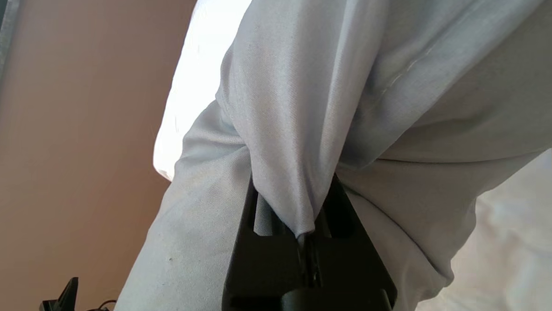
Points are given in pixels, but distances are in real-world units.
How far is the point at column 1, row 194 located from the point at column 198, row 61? 1.25 m
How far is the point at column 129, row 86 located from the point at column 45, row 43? 0.43 m
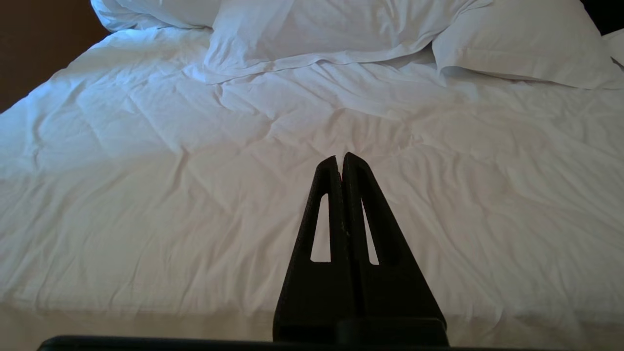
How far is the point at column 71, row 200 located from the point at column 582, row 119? 1.00 m
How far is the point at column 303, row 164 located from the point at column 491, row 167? 0.34 m
